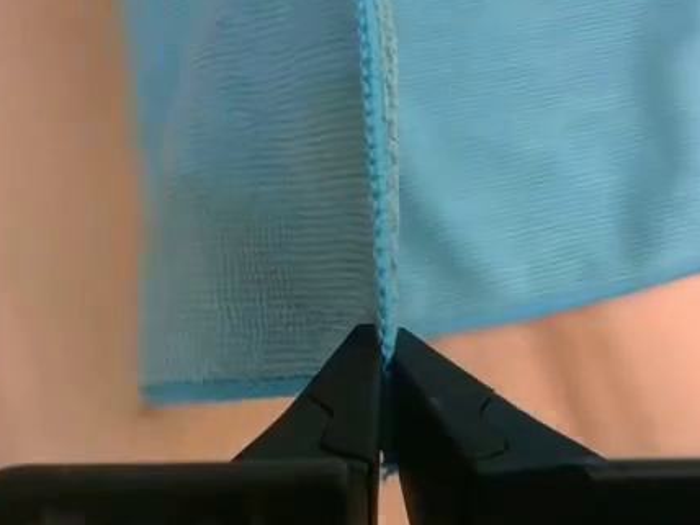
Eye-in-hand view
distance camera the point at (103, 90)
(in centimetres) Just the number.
17
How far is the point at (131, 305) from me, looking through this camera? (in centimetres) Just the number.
16
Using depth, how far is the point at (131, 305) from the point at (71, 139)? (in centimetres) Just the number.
6
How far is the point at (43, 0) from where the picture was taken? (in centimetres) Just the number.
17
